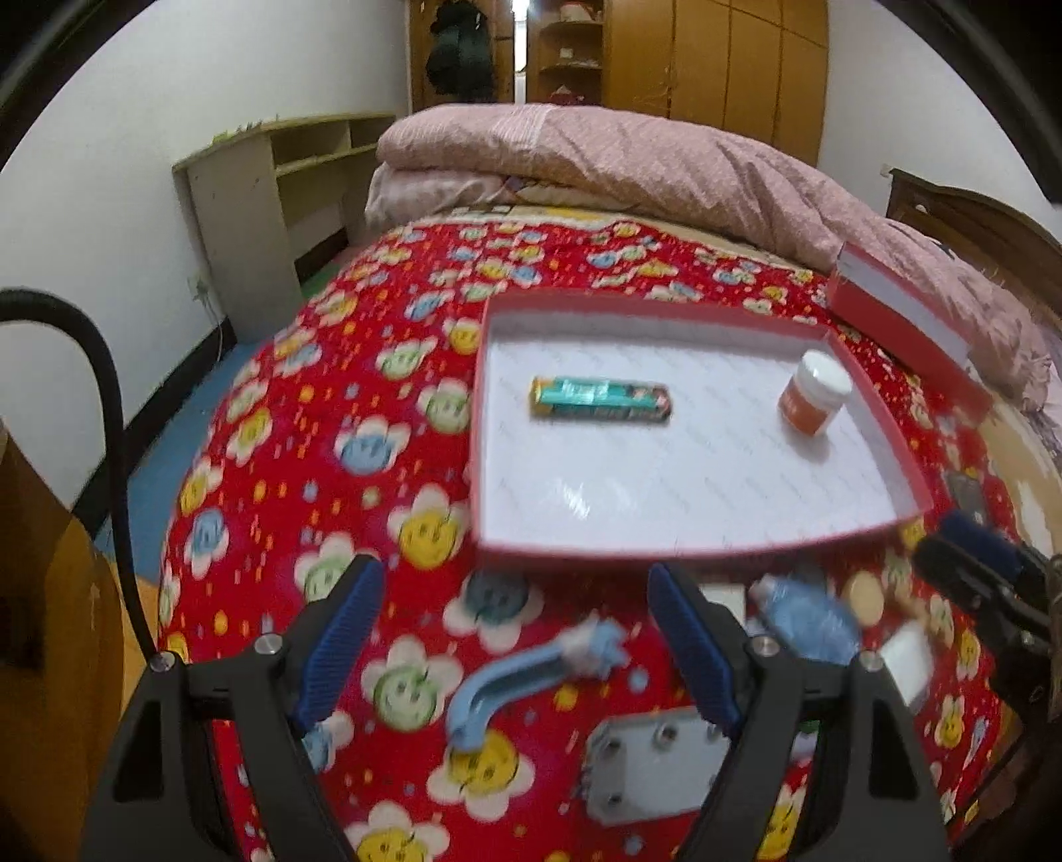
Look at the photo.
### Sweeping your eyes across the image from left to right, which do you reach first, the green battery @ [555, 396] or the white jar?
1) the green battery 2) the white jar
1)

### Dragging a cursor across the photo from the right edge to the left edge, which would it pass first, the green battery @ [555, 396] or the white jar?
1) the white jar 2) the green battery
1)

